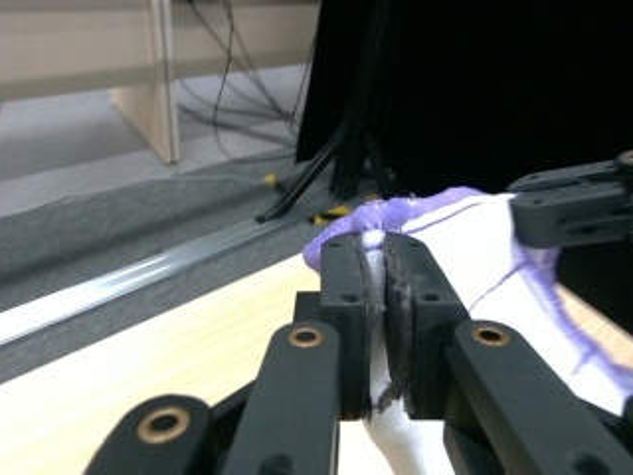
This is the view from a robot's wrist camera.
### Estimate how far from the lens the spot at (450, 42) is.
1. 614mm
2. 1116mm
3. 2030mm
2. 1116mm

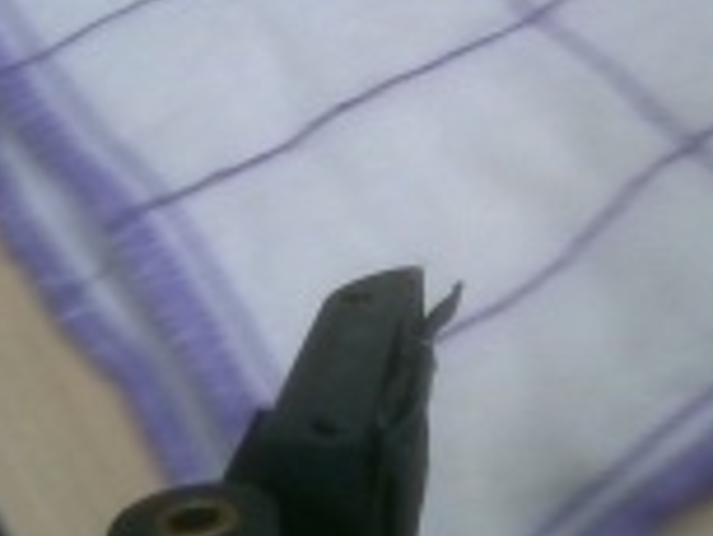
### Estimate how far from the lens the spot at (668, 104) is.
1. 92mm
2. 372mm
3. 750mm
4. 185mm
4. 185mm

